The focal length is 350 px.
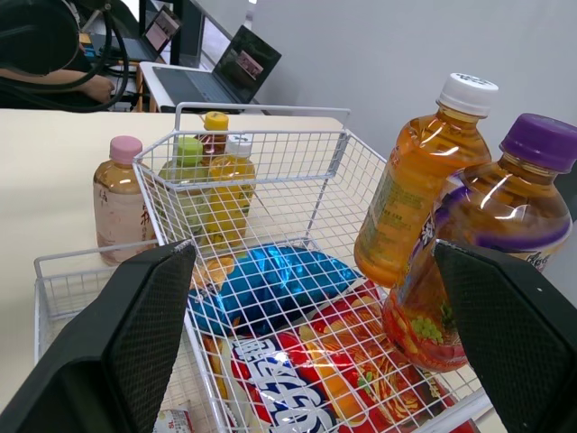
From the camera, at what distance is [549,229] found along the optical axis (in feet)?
0.517

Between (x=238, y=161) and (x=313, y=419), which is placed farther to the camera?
(x=238, y=161)

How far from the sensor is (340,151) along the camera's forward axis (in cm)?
37.4

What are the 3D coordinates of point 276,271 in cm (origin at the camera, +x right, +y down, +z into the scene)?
(-1.4, 4.8, 32.7)

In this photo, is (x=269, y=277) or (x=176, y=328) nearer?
(x=176, y=328)

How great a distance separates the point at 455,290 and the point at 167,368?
75 millimetres

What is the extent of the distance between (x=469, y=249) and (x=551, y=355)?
0.034 meters

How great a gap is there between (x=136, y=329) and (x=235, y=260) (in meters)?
0.255

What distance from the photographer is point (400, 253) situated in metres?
0.249

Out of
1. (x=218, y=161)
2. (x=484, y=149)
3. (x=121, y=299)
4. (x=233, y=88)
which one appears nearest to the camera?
(x=121, y=299)

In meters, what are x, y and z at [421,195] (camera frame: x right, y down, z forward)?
(0.082, -0.016, 0.222)

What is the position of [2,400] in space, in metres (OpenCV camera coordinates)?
(-0.225, 0.139, 0.271)

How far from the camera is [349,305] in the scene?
33.1 cm

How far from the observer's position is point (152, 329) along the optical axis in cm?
7.0

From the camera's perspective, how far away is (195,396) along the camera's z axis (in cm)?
30.8

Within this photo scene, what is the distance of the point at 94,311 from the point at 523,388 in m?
0.081

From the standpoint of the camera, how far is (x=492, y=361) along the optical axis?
76mm

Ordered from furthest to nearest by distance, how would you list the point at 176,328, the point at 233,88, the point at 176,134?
the point at 233,88
the point at 176,134
the point at 176,328

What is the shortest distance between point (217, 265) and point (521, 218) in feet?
0.768

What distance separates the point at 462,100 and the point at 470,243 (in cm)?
8.8

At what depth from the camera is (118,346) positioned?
0.187 ft

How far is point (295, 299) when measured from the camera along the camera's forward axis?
0.330 metres

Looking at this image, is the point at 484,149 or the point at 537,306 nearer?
the point at 537,306
